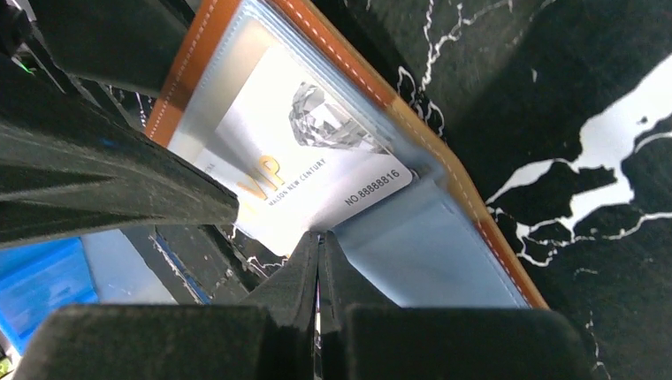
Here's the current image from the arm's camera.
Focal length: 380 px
Looking through the camera, pixel 322,235 is about 0.135 meters away.
Between pixel 42,269 and pixel 569,115, the greater distance from the camera belongs to pixel 42,269.
Measured from the camera, pixel 420,113 is 0.113 meters away.
